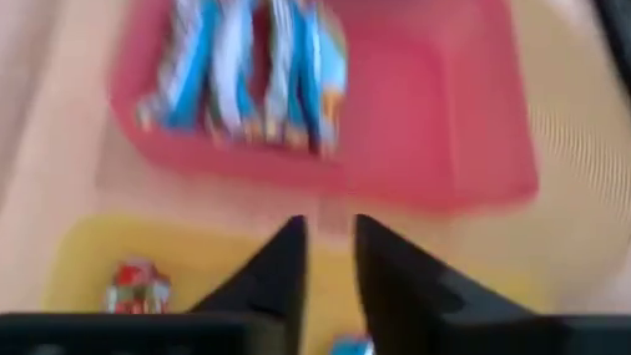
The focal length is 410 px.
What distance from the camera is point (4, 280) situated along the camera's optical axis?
18.6cm

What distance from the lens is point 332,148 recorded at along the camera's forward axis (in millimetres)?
267

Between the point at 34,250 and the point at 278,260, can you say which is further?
the point at 34,250

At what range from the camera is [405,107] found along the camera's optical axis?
0.993ft

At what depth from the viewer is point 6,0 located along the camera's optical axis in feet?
0.735

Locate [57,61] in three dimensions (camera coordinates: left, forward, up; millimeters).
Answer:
(152, 225, 68)

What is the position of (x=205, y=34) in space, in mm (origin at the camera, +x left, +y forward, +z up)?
(66, 234, 86)

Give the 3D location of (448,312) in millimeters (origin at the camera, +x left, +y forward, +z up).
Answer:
(-19, 60, -19)

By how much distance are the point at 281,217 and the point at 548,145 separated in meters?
0.247

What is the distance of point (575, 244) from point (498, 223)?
73 millimetres

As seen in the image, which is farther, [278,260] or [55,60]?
[55,60]

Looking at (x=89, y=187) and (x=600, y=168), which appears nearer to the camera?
(x=89, y=187)

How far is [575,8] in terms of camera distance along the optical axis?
429 mm

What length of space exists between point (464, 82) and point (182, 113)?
20.9cm

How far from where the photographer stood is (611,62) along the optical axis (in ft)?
1.371

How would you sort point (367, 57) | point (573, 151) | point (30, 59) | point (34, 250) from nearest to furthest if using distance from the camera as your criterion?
point (34, 250)
point (30, 59)
point (367, 57)
point (573, 151)

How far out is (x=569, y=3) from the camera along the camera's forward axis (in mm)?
428

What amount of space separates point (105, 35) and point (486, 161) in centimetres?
26.3

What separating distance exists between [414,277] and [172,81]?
0.199 metres

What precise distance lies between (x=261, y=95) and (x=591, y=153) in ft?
0.976

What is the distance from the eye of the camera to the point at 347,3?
0.310m

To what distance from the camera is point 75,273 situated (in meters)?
0.197

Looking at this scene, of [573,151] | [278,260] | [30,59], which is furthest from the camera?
[573,151]
